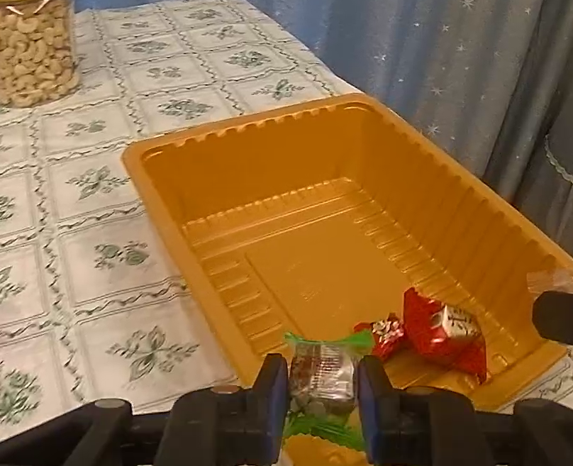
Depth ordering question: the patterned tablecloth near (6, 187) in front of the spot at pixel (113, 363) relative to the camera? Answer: no
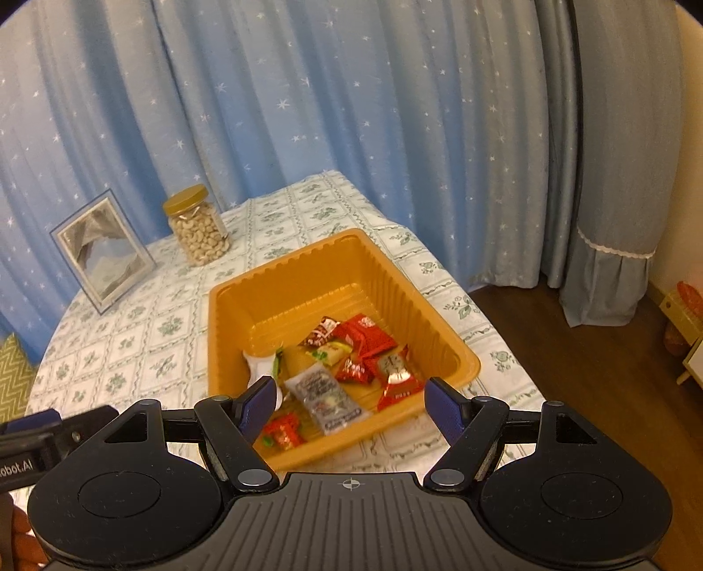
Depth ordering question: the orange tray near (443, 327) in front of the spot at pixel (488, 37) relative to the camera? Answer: yes
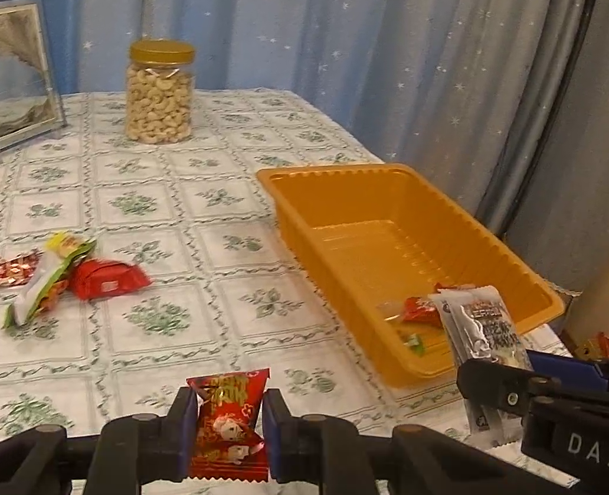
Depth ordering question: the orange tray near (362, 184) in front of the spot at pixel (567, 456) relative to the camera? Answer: no
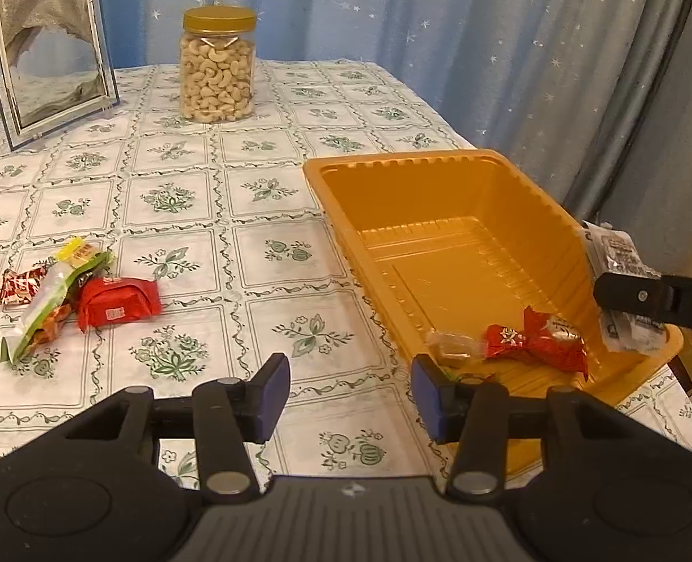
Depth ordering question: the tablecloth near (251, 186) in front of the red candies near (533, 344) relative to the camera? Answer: no
